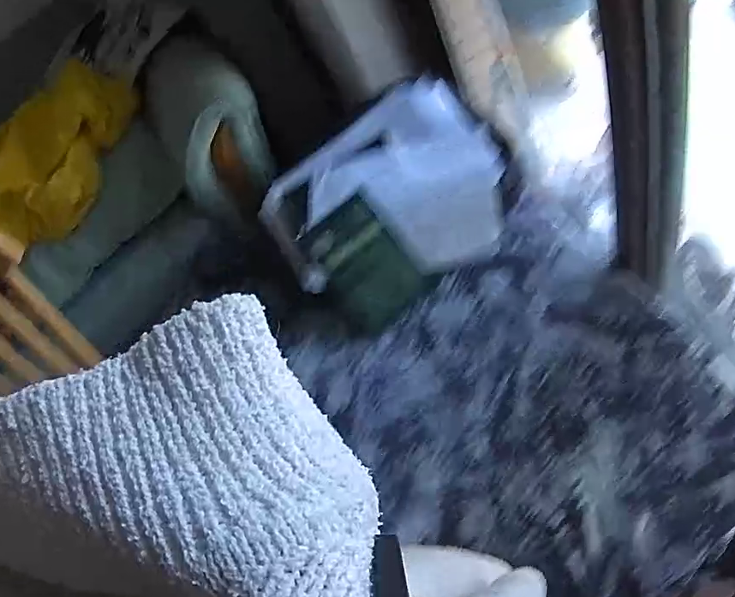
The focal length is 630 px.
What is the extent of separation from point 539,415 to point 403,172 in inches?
16.39

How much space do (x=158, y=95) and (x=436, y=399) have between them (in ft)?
2.719

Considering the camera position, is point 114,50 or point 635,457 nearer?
point 635,457

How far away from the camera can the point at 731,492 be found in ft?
2.268

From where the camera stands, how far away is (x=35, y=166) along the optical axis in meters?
1.201

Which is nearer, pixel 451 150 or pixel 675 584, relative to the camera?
pixel 675 584

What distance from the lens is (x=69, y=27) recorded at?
1.478 metres

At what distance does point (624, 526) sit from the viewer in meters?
0.716

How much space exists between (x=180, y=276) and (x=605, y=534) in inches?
34.79

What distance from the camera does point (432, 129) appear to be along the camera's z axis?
994mm

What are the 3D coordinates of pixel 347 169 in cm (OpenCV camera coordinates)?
(-3.1, -20.8, 101.6)

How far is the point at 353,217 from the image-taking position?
3.190 ft

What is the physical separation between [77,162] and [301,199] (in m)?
0.524

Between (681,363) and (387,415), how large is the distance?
41.9cm

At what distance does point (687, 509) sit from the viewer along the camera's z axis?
701 millimetres

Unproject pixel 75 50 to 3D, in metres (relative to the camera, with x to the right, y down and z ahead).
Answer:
(-0.691, -0.624, 1.366)

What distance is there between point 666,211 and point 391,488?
1.732ft

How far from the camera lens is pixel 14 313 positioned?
2.369 feet

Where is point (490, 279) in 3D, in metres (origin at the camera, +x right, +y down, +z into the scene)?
(0.185, -0.030, 0.959)

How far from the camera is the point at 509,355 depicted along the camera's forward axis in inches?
34.73
